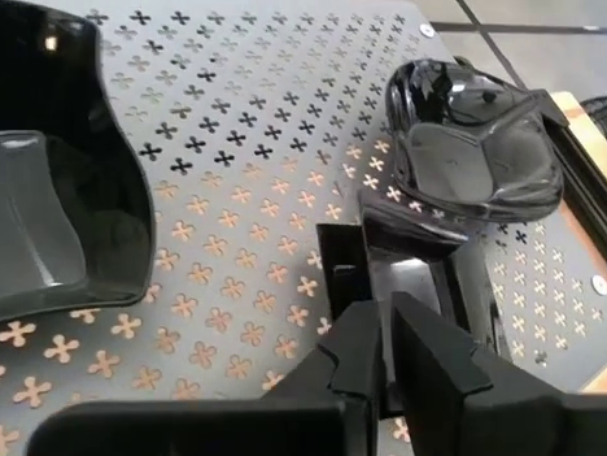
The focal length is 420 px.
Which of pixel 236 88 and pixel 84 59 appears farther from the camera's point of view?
pixel 236 88

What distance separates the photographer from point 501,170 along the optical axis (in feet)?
0.56

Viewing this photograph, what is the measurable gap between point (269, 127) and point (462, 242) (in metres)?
0.09

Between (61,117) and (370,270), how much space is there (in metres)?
0.10

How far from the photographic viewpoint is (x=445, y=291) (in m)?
0.15

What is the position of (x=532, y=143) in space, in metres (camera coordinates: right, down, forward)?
(0.099, -0.037, 0.174)

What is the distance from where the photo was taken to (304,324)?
0.454 ft

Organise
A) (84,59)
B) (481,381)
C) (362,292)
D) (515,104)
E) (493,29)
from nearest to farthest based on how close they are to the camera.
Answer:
(481,381)
(84,59)
(362,292)
(515,104)
(493,29)

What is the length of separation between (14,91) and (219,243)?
7.0cm

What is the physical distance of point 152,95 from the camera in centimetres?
16.1

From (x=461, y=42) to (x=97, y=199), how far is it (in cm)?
246.8

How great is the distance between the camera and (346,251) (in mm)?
148

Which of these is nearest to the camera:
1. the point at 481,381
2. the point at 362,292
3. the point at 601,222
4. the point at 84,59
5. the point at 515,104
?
the point at 481,381

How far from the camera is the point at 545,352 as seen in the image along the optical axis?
0.536 ft

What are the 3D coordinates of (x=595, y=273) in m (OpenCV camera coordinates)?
(0.146, 0.023, 0.195)

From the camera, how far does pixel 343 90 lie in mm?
198

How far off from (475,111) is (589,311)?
109mm

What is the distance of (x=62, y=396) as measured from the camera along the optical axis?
10.9cm

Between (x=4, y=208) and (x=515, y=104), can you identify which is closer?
(x=4, y=208)

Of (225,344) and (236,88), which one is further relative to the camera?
(236,88)

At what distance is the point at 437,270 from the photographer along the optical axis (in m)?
0.16

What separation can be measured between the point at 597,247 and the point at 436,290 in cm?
41.7

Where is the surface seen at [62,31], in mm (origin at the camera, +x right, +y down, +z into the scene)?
(-64, -52, 117)
